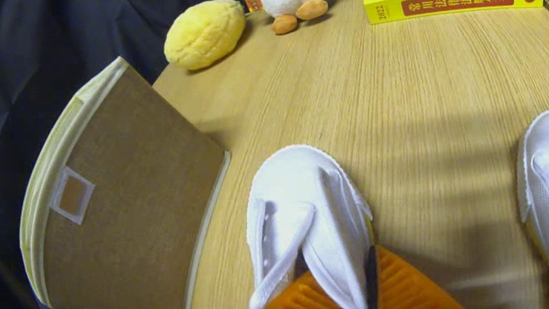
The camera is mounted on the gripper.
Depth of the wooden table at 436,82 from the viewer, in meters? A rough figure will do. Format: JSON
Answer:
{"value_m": 0.23}
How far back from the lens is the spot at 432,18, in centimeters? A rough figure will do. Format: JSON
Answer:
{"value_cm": 29}
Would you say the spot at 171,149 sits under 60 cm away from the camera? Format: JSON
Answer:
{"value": true}
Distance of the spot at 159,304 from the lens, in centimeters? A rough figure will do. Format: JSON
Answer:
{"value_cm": 21}
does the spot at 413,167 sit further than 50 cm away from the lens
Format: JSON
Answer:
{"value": false}
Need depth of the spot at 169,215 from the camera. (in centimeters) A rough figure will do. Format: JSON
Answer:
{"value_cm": 25}
